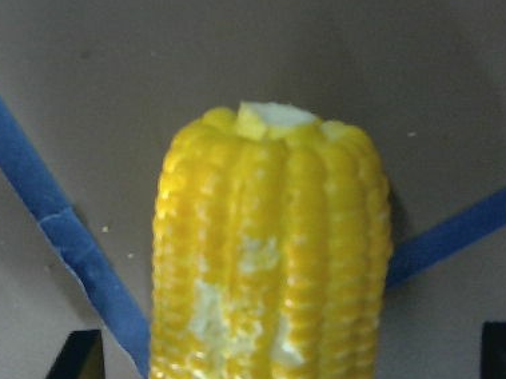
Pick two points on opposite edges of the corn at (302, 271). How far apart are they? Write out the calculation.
Actual size ≈ 4.7 cm
Opposite edges: (154, 268), (385, 274)
Size in the image = √((385 - 154)² + (274 - 268)²) = 231 px
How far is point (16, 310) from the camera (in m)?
0.17
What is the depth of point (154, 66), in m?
0.16
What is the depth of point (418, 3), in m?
0.16
